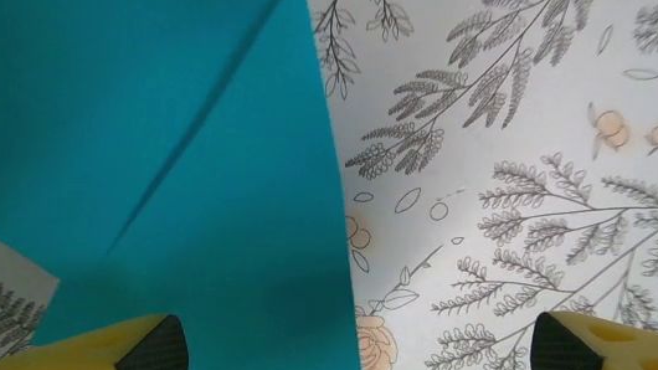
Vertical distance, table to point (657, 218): 0.0 cm
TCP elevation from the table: 6.6 cm
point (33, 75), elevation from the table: 3.5 cm
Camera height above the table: 15.9 cm
